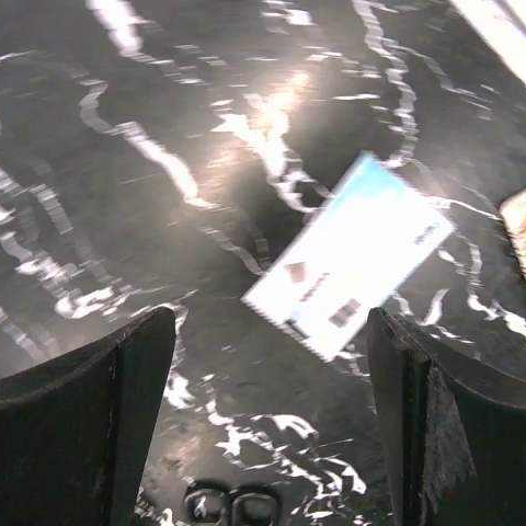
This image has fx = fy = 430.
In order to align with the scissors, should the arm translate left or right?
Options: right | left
left
